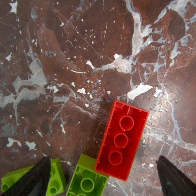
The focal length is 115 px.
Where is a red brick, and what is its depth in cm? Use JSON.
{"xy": [122, 139], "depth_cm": 10.6}
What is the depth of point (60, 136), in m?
0.128
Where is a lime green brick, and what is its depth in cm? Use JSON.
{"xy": [86, 180], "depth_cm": 11.1}
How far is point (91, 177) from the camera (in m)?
0.106
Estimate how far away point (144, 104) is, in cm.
12.3
